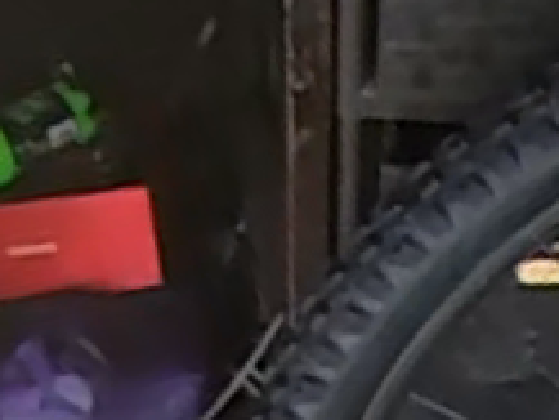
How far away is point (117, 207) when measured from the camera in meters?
1.223

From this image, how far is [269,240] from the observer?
4.466 ft

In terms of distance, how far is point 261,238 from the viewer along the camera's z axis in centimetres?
136.4

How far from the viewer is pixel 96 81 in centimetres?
145.9

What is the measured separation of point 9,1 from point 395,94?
50.0 centimetres

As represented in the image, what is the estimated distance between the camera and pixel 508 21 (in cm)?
84.3

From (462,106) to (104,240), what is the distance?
0.431 meters

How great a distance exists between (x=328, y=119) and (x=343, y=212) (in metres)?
0.085

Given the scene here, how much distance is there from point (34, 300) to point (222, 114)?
23.9cm

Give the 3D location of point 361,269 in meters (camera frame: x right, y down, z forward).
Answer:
(0.044, 0.032, 0.823)

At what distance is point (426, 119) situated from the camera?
906 millimetres

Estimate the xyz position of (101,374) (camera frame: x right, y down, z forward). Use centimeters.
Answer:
(-12.9, 12.0, 113.8)

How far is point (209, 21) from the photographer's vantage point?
1.378 meters

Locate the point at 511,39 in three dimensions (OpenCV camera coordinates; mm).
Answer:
(128, -94, 852)

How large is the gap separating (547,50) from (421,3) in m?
0.075

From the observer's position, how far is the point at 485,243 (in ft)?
2.692

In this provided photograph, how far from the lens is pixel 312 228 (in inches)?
38.88
